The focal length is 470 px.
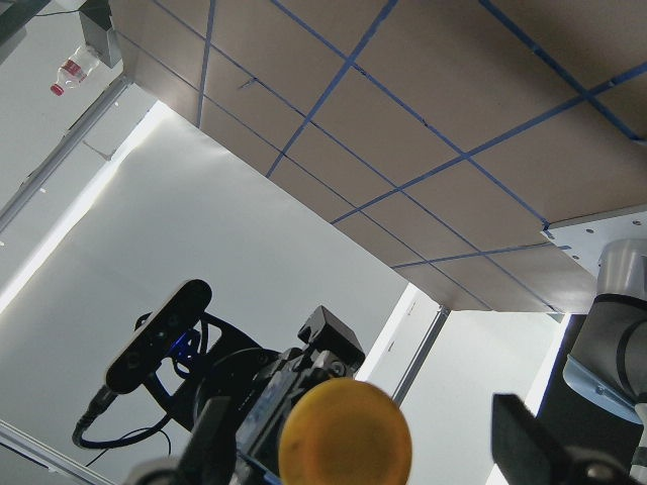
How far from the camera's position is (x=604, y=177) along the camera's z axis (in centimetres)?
63.6

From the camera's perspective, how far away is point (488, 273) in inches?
44.01

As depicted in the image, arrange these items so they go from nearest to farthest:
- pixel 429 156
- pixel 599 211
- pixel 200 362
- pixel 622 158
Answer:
pixel 200 362 → pixel 622 158 → pixel 599 211 → pixel 429 156

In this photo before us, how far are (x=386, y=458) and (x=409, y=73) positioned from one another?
0.617 meters

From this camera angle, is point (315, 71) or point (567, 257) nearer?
point (315, 71)

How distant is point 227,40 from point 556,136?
58.9cm

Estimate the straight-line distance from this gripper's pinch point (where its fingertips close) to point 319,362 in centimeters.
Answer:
8.0

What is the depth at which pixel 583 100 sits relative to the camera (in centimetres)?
54.8

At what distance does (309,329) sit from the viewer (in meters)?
0.271

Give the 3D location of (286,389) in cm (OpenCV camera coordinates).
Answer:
(-1.9, 7.3, 23.2)

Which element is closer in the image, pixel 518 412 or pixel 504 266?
pixel 518 412

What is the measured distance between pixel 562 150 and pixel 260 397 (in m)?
0.562

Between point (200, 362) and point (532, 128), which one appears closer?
point (200, 362)

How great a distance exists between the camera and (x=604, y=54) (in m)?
0.485

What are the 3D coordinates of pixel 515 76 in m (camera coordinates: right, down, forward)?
(0.232, -0.204, 0.574)

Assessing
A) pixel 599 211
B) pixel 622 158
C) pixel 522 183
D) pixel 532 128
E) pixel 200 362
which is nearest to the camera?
pixel 200 362

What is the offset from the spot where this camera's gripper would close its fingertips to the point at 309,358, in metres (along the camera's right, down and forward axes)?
(-0.020, 0.003, 0.085)

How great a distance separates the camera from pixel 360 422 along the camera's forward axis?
0.147 meters

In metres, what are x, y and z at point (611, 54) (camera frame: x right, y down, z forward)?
(0.293, -0.194, 0.480)

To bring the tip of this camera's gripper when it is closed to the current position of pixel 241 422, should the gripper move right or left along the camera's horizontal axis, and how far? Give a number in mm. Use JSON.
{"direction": "left", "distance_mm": 36}

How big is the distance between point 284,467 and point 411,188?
858mm

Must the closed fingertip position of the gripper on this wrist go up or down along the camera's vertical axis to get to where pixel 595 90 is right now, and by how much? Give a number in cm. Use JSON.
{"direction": "up", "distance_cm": 22.9}

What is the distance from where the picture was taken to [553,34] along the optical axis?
498mm

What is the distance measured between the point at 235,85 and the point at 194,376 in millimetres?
827

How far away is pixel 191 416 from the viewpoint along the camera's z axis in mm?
295

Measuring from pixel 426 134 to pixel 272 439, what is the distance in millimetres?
656

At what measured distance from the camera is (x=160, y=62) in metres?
1.110
